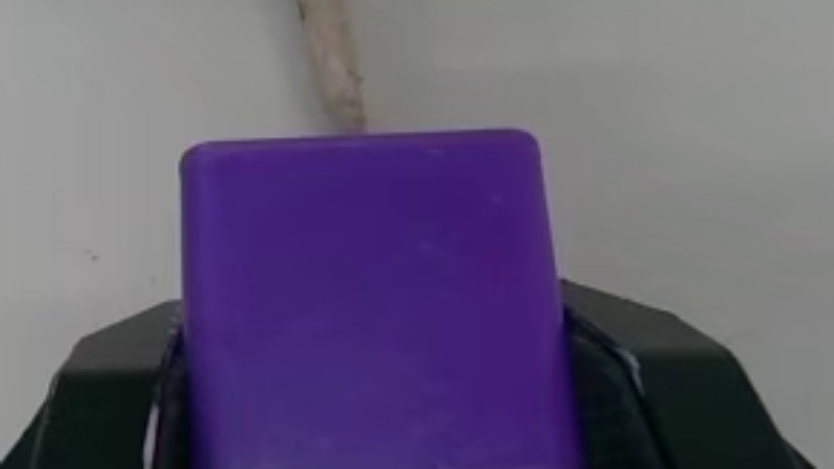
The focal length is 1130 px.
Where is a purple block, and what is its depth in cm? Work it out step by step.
Position in the image: (372, 283)
Edges: (189, 360), (562, 343)
Size in pixels = √((562 − 189)² + (360 − 343)²) = 373 px
Real size ≈ 2.7 cm
Distance from the camera = focal length × real size ÷ size in pixels = 1130 × 2.7 ÷ 373 = 8.2 cm
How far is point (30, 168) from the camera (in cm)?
12.3
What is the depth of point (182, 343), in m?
0.086
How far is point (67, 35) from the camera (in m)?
0.131
